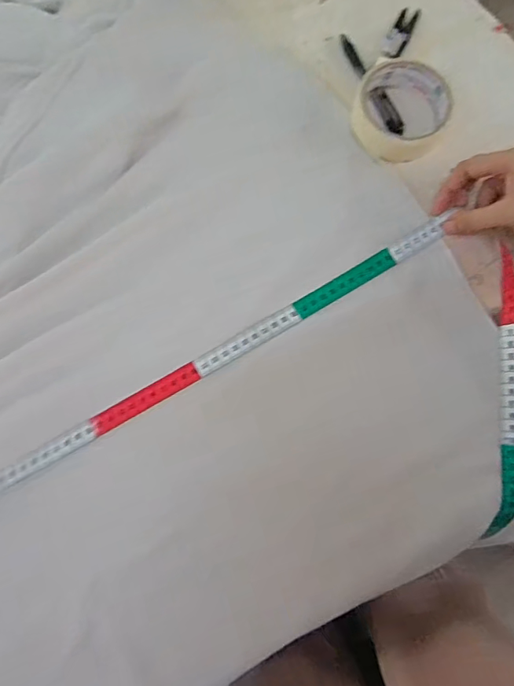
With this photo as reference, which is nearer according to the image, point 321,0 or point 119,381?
point 119,381

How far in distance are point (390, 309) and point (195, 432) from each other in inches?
7.64

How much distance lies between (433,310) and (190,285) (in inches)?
8.36

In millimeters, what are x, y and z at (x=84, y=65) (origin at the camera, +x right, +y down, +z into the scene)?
(-159, -254, 447)

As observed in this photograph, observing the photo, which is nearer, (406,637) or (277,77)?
(406,637)

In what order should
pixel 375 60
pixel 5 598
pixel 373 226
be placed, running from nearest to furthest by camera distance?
pixel 5 598, pixel 373 226, pixel 375 60

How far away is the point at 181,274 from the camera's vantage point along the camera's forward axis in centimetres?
43.7

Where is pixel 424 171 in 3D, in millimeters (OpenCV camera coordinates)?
(154, -157, 456)

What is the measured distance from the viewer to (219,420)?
390 millimetres

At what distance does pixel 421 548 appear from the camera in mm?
363

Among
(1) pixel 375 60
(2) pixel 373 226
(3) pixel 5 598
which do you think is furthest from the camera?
(1) pixel 375 60

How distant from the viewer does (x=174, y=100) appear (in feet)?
1.518

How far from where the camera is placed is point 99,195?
440mm

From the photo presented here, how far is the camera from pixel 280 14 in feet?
1.684

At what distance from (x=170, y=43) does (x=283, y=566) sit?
0.486 metres

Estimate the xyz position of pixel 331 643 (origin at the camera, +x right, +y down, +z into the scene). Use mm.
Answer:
(64, 260, 398)

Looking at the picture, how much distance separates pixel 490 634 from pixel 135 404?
0.303 m

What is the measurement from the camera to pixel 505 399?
388 millimetres

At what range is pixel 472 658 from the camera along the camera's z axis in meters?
0.295

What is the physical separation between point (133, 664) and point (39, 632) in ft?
0.252

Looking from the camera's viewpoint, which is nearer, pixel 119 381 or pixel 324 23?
pixel 119 381

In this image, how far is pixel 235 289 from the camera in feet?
1.440

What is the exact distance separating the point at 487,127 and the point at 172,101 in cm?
29.8
